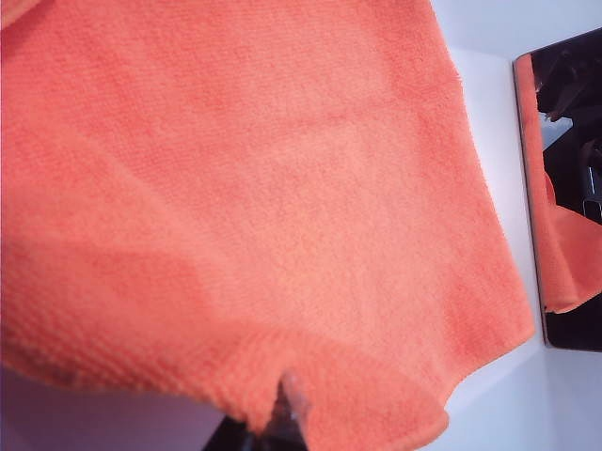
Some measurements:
Find the distance between point 229,82 and the camera. I need it in mm.
roughly 185 mm

Find the distance between point 293,169 and the camera. I need it in mm.
roughly 197 mm

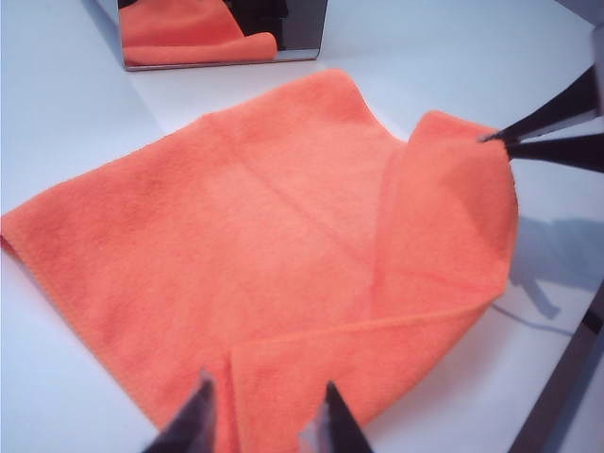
Find the distance between point 254,125 and the camera. I need it in mm.
roughly 337 mm

Find the distance between point 427,213 and the camera. I need it in mm.
roughly 301 mm

